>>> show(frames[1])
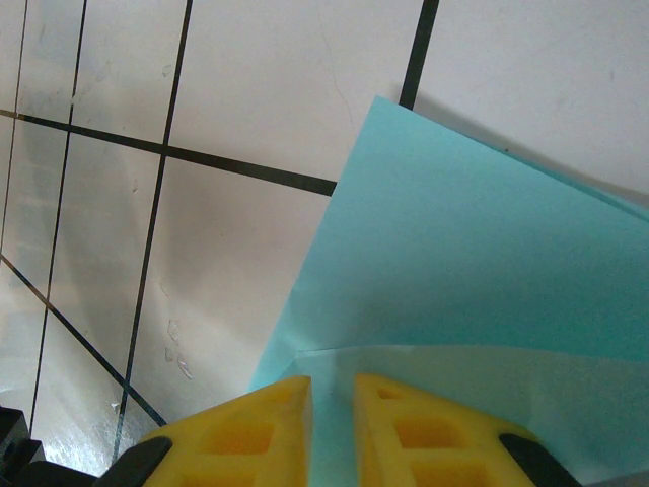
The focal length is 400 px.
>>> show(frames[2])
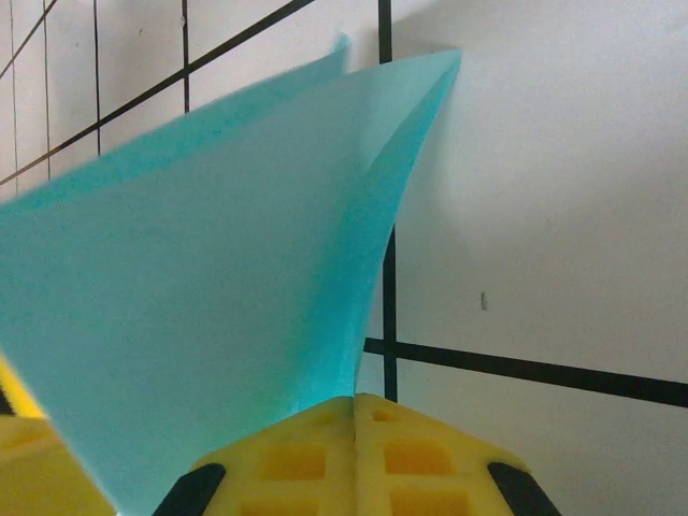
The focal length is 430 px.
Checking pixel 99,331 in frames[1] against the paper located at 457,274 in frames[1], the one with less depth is the paper located at 457,274 in frames[1].
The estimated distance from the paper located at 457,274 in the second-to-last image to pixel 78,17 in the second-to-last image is 24 cm.
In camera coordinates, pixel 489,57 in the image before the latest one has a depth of 8 cm.
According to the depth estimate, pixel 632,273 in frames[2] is 7 cm from the camera.
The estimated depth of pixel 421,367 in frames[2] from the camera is 10 cm.
